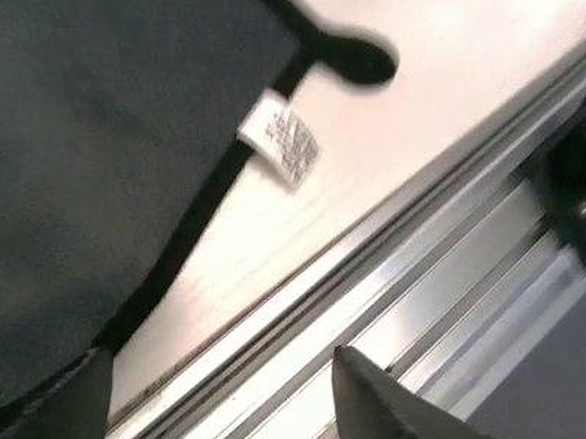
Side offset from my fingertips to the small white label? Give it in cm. Right: 1.6 centimeters.
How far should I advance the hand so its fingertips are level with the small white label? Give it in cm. Roughly 10.8 centimeters.
